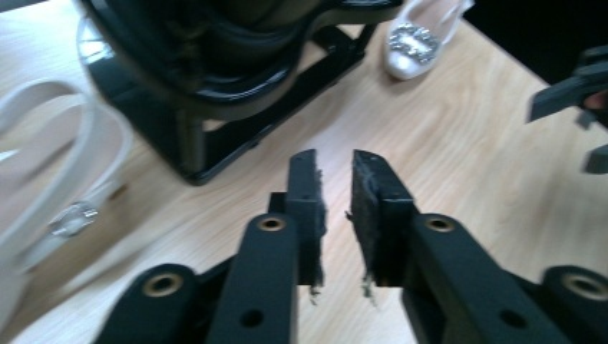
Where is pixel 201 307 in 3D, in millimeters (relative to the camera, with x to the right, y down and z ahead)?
(-20, 27, 61)

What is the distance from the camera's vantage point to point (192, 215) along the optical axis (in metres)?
0.24

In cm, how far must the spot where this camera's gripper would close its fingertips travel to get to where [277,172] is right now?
17.1

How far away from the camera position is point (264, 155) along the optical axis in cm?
28.4

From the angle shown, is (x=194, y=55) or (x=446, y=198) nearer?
(x=194, y=55)

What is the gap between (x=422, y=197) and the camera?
313mm

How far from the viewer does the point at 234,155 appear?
0.27 meters

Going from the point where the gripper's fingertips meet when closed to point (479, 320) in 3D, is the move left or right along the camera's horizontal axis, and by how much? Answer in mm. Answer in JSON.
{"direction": "right", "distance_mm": 17}

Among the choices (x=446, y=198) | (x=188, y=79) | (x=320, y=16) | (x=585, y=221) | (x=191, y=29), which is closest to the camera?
(x=191, y=29)

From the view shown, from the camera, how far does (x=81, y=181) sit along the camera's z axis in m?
0.16

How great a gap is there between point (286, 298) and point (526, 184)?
1.352 feet

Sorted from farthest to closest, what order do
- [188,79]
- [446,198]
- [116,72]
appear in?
[446,198]
[116,72]
[188,79]

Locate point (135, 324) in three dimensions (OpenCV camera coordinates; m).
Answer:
(-0.027, 0.025, 0.050)

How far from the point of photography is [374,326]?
24.0cm

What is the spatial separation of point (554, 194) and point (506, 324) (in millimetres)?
424

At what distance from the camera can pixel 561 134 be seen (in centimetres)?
43.7

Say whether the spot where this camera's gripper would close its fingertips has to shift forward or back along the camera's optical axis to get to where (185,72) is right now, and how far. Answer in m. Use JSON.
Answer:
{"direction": "forward", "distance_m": 0.045}

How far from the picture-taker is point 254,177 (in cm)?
27.1

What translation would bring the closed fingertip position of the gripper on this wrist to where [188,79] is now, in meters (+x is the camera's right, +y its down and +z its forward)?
(-0.069, -0.049, 0.048)

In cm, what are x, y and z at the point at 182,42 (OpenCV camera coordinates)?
(-5.6, -6.0, 14.3)

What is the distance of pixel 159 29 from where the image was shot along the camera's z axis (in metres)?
0.14

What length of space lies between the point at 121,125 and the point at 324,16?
0.514 ft

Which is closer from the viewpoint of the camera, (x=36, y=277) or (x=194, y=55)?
(x=194, y=55)

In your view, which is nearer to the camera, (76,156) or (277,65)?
(76,156)

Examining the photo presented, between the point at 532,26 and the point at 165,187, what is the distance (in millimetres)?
1145

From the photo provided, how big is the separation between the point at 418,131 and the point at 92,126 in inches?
12.32

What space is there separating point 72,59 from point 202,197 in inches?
6.94
